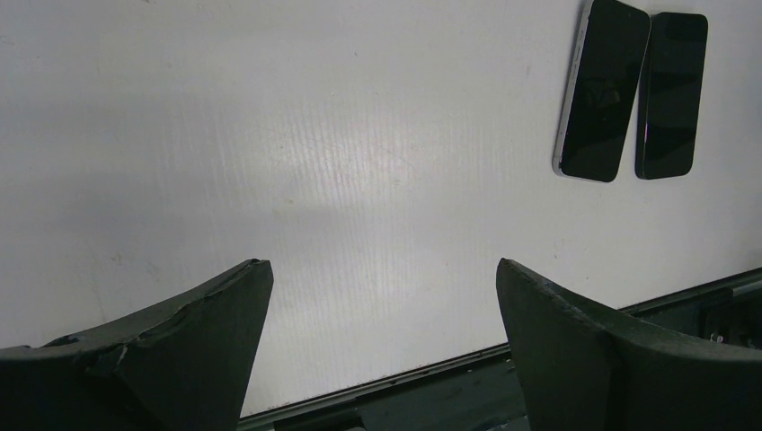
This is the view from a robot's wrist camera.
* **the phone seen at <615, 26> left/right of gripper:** right
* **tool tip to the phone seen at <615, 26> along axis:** 250 mm
